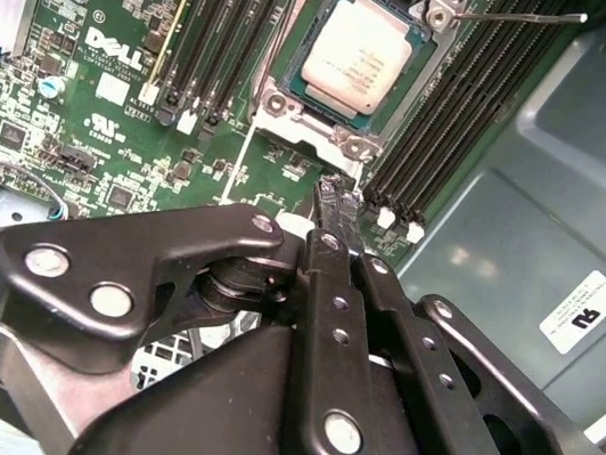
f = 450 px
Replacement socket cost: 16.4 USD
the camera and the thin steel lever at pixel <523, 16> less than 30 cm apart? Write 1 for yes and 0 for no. 1
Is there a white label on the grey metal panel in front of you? Yes, there is a white label on the grey metal panel.
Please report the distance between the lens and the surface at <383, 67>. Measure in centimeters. 21.3
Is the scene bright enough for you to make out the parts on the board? Yes, the scene is well lit and the parts on the board can be made out.
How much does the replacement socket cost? The replacement socket costs 16.4 USD.
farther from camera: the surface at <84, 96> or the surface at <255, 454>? surface at <84, 96>
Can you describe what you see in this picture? My black gripper is reaching over a green Dell circuit board with a processor in its socket and black memory slots on both sides, next to a grey metal panel.
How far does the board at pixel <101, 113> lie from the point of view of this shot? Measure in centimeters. 21.8
